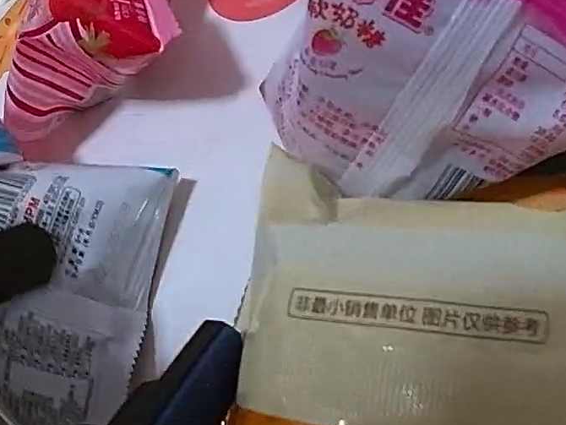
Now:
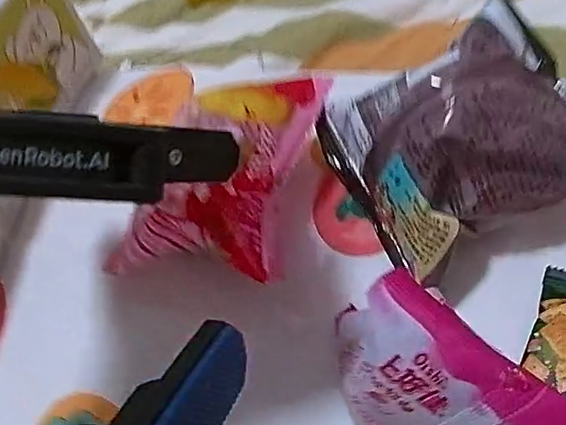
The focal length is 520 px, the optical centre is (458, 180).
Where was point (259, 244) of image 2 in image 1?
[144, 14]
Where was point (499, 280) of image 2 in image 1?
out of view
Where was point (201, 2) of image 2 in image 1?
out of view
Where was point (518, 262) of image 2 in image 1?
out of view
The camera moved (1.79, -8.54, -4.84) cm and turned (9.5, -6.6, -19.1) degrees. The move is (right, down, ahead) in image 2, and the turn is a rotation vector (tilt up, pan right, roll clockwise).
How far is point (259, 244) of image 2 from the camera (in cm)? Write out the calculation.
Match in image 1: (144, 14)
Lens distortion: too large to triangulate
Depth by eye: about 20.7 cm
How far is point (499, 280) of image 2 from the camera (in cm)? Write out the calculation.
Match in image 1: out of view, so can't triangulate
Depth by eye: about 23.2 cm
